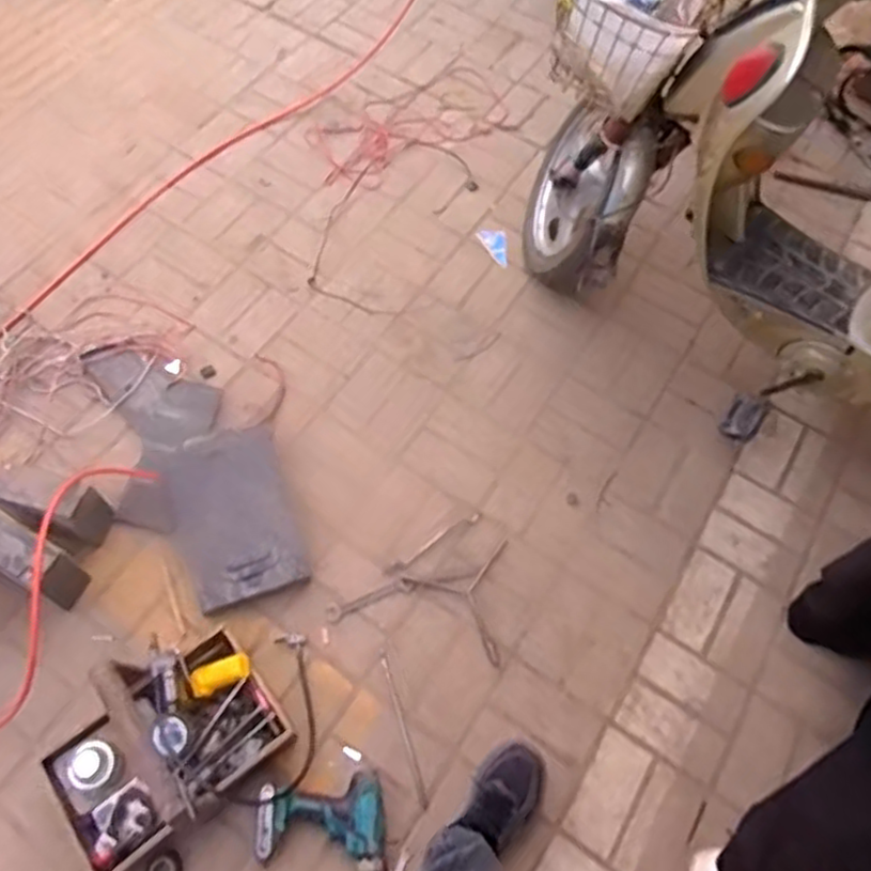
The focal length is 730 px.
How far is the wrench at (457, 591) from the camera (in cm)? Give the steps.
Opposite edges: (499, 543), (499, 669)
Physical size across the view ≈ 24.1 cm
Size in pixels = 669 − 543 = 126 px
Depth = focal length × physical size / size in pixels = 730 × 24.1 / 126 = 139.6 cm
